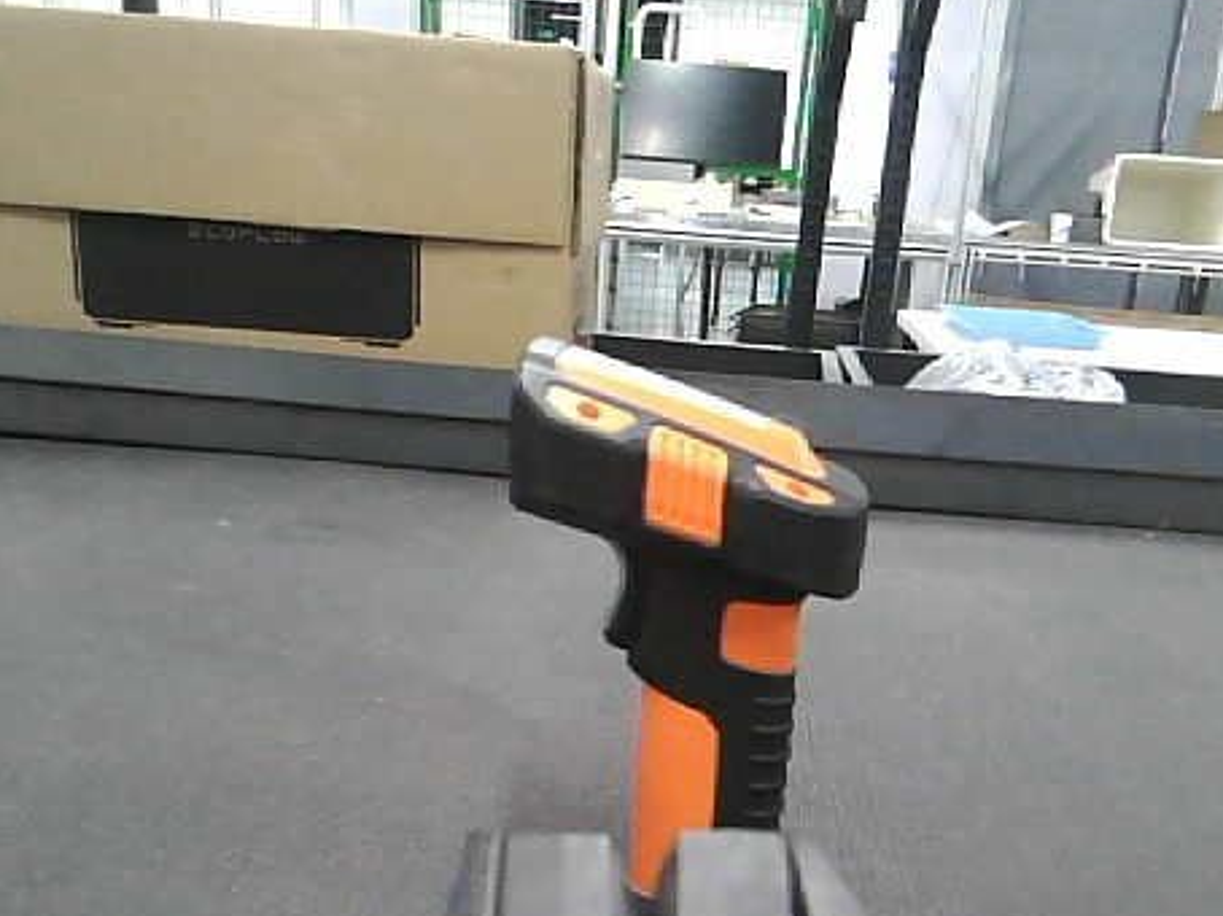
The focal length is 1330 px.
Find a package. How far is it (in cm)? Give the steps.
Location: (160, 179)
Edge pixels: (230, 341), (256, 24)
Size in the image = √((256 - 230)² + (341 - 24)²) = 318 px
Real size ≈ 21.5 cm
Depth = focal length · real size / size in the image = 1330 · 21.5 / 318 = 89.9 cm
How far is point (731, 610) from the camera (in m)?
0.355
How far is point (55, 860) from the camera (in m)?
0.434
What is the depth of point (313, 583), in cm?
70.3
